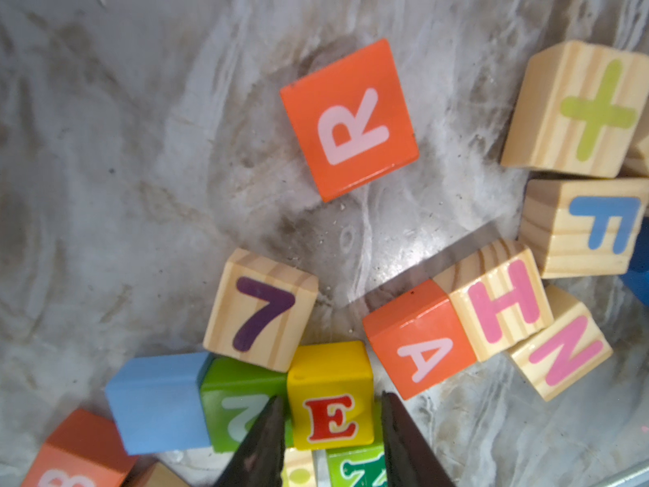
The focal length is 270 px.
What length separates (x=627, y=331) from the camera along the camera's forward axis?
0.111m

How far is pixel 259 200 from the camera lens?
92mm

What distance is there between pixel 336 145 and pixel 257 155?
0.028m

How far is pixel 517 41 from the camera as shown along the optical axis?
0.271 ft

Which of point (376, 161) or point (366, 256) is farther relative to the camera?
point (366, 256)

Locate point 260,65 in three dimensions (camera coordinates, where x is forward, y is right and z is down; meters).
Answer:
(0.082, -0.019, -0.048)

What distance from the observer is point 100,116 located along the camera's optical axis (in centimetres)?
8.4

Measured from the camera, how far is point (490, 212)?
0.313 feet

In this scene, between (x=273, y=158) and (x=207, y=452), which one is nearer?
(x=273, y=158)

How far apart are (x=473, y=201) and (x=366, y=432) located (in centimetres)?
8.4

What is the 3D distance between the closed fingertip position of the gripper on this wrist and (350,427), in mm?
8

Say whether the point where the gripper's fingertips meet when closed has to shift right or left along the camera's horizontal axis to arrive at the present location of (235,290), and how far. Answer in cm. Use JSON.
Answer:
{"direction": "left", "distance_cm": 3.1}

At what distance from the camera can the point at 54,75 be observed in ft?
0.267

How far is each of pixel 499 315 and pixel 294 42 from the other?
0.338 feet

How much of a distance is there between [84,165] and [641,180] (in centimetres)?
17.0

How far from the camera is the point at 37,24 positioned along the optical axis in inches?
3.09

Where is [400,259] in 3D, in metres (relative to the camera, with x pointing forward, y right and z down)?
(0.099, 0.028, 0.006)

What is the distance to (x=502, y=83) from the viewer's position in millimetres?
85

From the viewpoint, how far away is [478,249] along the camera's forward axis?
0.322ft

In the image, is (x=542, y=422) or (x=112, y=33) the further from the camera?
(x=542, y=422)

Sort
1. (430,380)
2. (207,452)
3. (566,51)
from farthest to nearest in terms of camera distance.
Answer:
(207,452)
(430,380)
(566,51)

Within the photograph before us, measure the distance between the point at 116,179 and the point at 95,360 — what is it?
65 mm

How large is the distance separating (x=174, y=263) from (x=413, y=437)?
9.0cm

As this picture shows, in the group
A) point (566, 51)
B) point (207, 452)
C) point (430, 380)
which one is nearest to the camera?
point (566, 51)

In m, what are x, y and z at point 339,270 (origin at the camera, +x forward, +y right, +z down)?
(0.099, 0.006, 0.009)

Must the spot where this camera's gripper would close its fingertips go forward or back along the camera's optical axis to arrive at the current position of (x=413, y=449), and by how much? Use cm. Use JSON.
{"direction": "back", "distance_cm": 2.8}

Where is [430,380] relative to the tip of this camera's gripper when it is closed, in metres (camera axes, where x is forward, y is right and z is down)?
(0.002, 0.034, -0.007)
